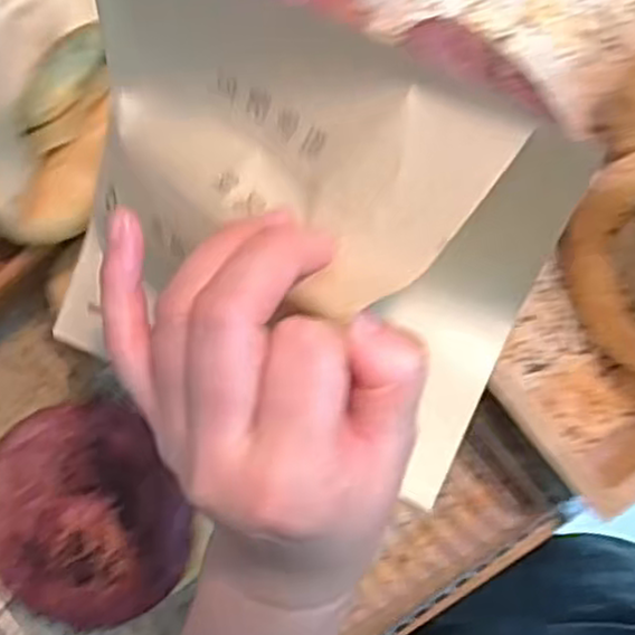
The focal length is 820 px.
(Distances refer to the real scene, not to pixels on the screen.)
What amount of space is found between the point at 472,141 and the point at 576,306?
277 millimetres

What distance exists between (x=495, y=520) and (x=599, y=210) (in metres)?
0.184

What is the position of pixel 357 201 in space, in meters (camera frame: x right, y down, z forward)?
(0.011, -0.034, 0.244)

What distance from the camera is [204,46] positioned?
26.9 centimetres

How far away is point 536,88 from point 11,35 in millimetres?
280

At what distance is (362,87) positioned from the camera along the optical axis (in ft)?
0.806

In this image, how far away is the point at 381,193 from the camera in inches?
9.46

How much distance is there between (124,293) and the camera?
0.235 m

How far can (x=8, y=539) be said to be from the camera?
1.364 feet

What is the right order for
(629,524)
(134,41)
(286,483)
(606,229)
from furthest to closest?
(629,524), (606,229), (134,41), (286,483)

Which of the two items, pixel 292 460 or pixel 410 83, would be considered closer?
pixel 292 460

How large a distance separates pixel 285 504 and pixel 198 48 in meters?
0.154

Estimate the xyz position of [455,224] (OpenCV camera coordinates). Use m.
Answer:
(0.038, -0.025, 0.228)

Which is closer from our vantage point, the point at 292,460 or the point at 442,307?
the point at 292,460

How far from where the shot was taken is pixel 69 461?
41.3 centimetres

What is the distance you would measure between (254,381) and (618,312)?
29.6cm

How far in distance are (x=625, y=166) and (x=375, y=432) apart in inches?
9.61

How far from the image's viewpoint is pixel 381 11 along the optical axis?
1.633ft

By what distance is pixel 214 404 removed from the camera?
0.688ft

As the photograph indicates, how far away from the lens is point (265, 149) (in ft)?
0.876

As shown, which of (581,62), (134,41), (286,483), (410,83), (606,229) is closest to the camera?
(286,483)

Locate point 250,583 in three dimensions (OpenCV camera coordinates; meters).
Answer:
(-0.023, 0.090, 0.271)

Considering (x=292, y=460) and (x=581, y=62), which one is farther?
(x=581, y=62)
